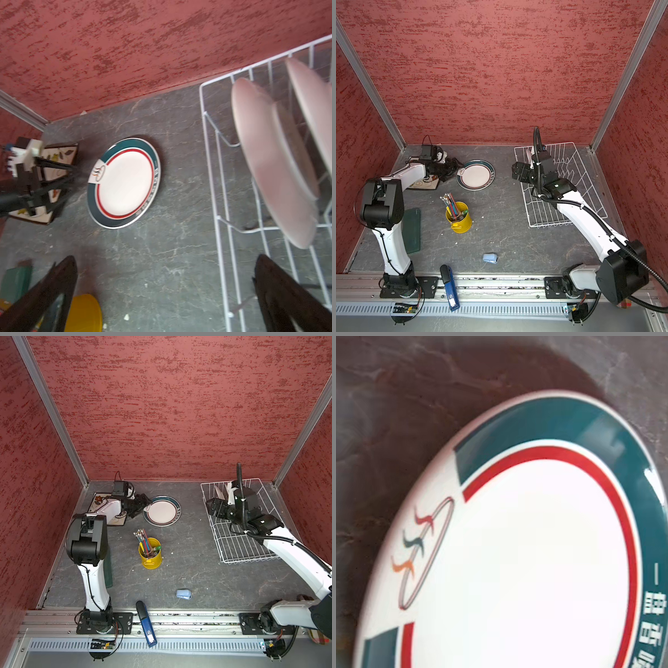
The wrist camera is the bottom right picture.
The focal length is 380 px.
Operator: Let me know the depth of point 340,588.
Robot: 135 millimeters
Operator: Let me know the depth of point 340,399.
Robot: 133 millimeters
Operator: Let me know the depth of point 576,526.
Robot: 204 millimeters
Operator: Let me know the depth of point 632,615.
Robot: 239 millimeters
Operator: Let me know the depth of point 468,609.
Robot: 162 millimeters
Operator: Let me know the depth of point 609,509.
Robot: 219 millimeters
